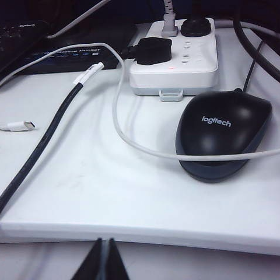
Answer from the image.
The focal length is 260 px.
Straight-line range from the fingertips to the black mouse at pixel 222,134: 11.4 cm.
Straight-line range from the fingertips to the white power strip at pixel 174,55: 24.5 cm.
